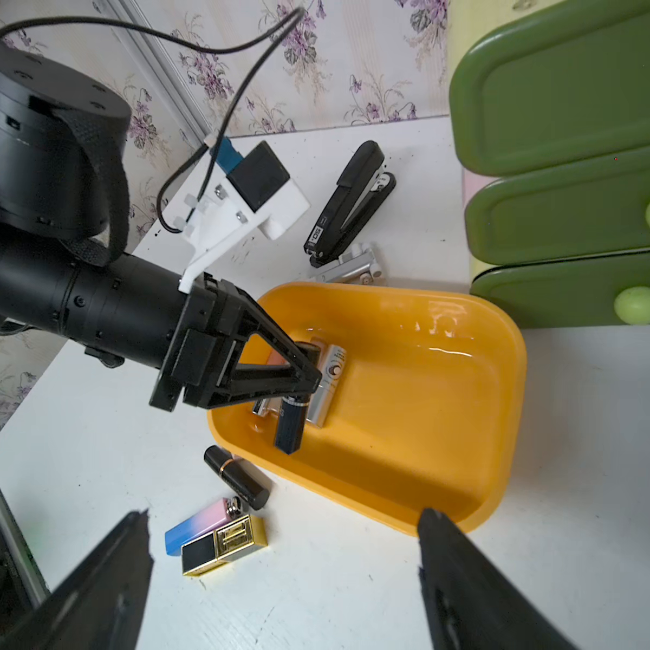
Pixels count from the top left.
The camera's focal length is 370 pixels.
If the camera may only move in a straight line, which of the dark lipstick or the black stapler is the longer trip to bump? the black stapler
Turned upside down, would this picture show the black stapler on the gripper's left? yes
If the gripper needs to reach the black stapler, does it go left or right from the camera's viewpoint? right
